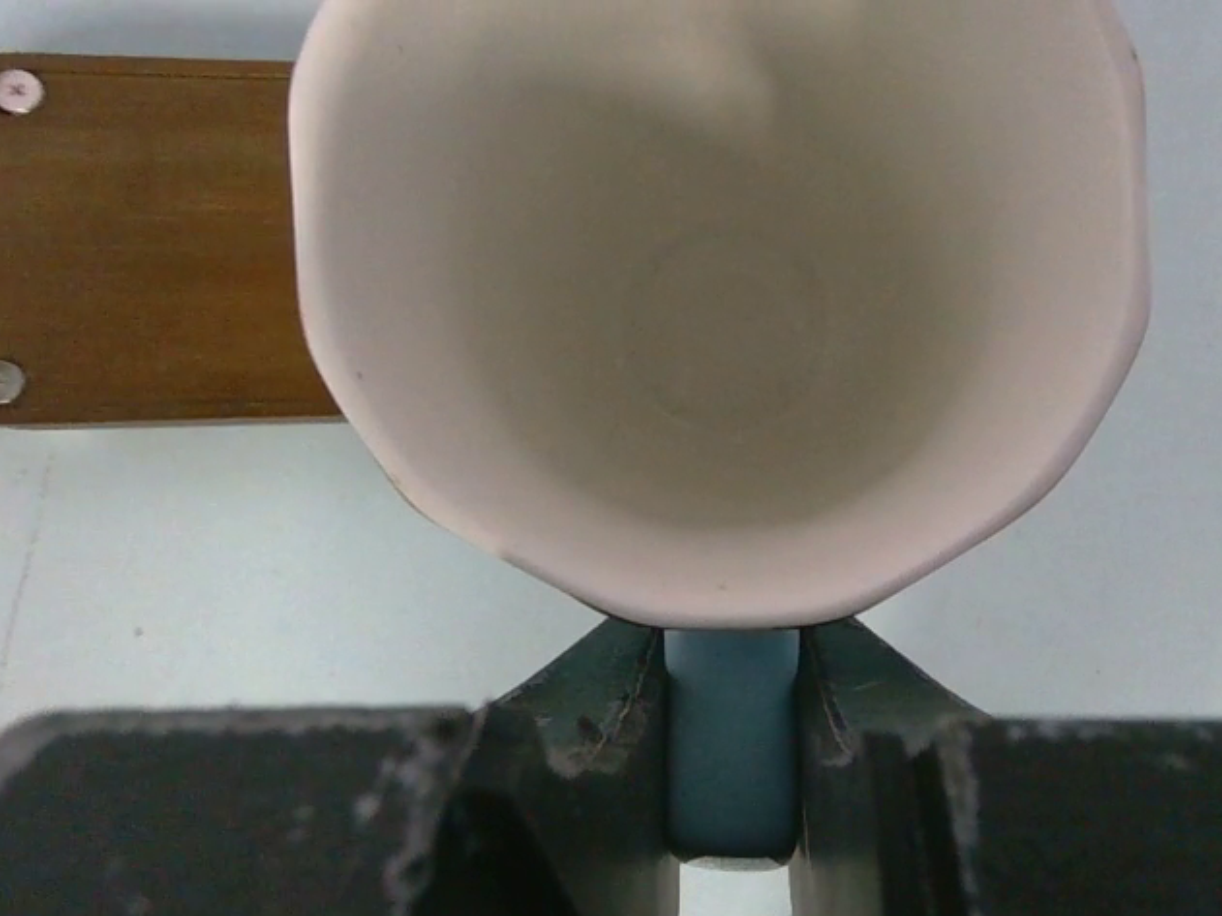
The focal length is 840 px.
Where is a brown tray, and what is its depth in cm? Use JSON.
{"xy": [97, 208], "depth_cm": 22.1}
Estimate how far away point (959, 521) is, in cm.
8.5
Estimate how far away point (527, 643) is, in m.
0.252
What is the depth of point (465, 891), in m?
0.035
